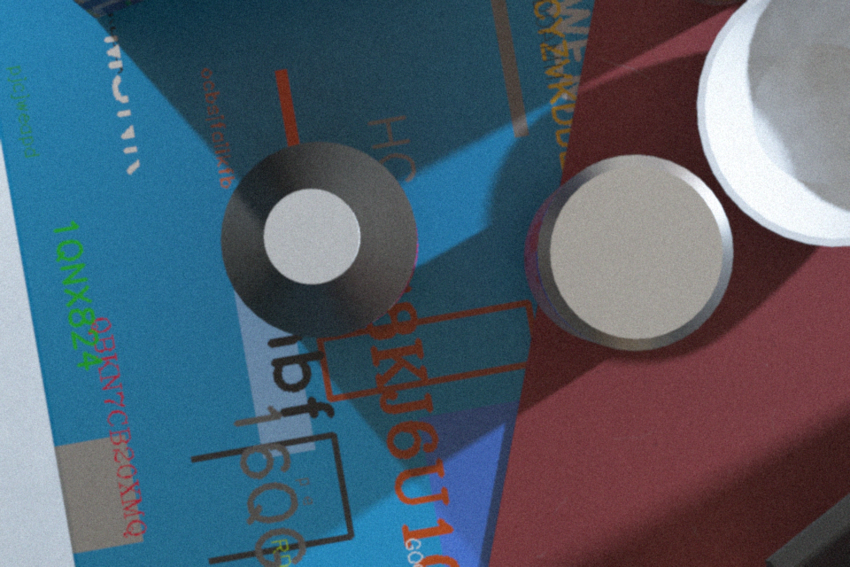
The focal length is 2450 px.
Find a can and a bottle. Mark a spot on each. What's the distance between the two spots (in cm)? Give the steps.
Can: at (629, 253), depth: about 82.1 cm
Bottle: at (319, 240), depth: about 77.1 cm
Gap in the image plane: about 10.2 cm
Depth gap = 82.1 - 77.1 = 5.0 cm
Distance = sqrt(gap in the image plane^2 + depth gap^2) = sqrt(10.2^2 + 5.0^2) = 11.4 cm
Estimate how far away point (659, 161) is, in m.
0.82
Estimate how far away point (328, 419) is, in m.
0.94
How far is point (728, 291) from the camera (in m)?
0.94
